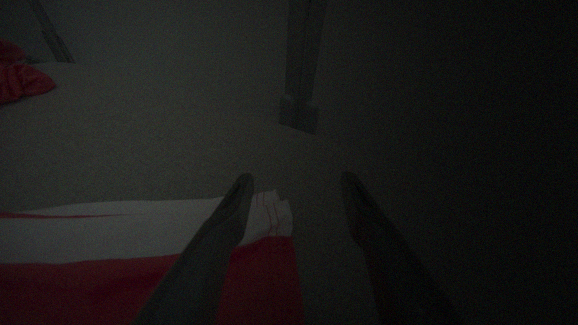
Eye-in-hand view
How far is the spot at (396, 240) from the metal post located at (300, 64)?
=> Approx. 497 mm.
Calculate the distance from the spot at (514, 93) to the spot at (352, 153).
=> Approx. 359 mm.
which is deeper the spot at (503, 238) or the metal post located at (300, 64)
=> The metal post located at (300, 64).
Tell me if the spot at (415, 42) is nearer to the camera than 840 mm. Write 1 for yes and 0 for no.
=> 1
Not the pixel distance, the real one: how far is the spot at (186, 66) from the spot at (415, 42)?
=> Approx. 587 mm.
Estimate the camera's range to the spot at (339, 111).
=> Approx. 537 mm.
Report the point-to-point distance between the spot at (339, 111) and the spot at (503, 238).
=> Approx. 405 mm.
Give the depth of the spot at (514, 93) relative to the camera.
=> Approx. 368 mm.
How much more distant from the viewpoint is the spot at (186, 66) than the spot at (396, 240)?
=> Approx. 576 mm.
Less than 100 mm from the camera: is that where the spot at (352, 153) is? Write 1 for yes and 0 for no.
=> 0
